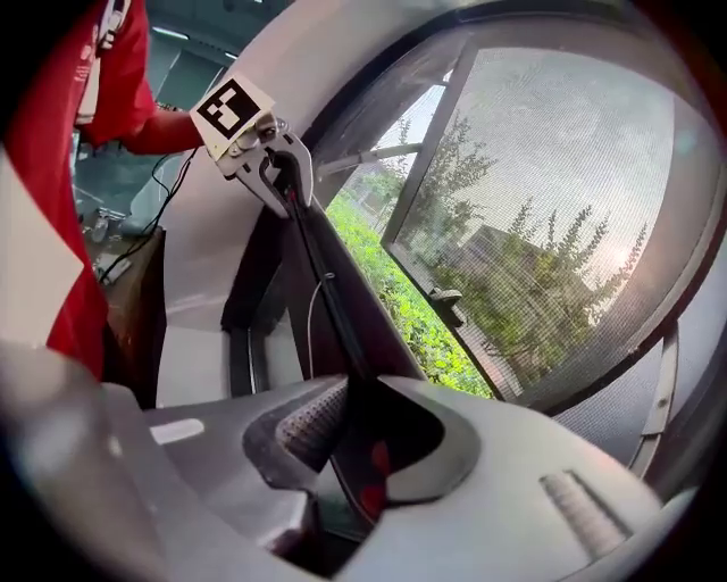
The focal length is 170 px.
Seen from the camera, of the bar seen at [331, 297] and the spot at [456, 248] the further one is the spot at [456, 248].
From the viewpoint of this photo, the spot at [358, 316] is twelve centimetres away.
Taking the spot at [369, 315] as the reference, the spot at [436, 164] is farther away by thirty centimetres.
The camera is separated from the spot at [293, 172] by twenty centimetres.
The estimated depth of the spot at [342, 297] from the camera is fourteen centimetres.
